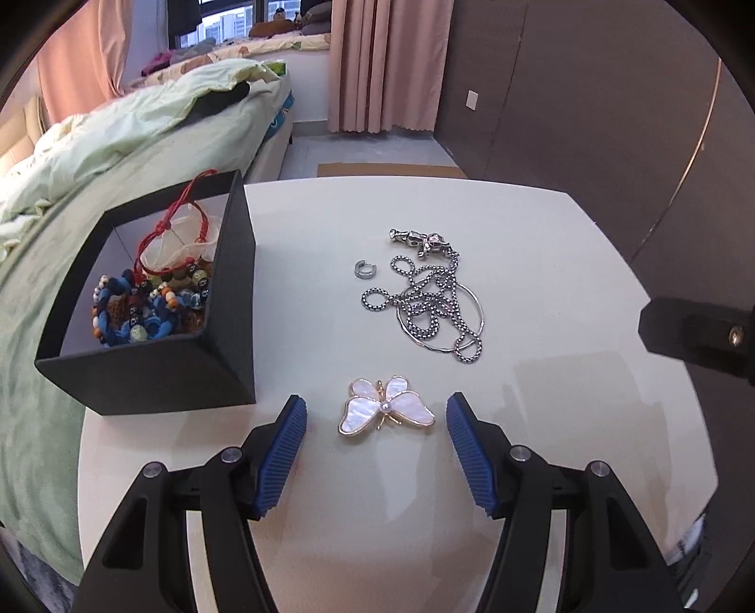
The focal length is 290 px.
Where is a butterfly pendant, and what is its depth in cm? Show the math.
Position in the image: (368, 401)
Edges: (344, 408), (421, 399)
Span in pixels = √((421 - 344)² + (408 - 399)²) = 78 px
True span ≈ 3.4 cm
Depth = focal length · true span / span in pixels = 290 · 3.4 / 78 = 12.6 cm
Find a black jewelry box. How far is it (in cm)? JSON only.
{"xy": [205, 369], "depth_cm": 9.1}
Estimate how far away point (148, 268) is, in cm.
12.3
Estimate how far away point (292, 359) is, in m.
0.139
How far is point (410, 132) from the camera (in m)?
1.536
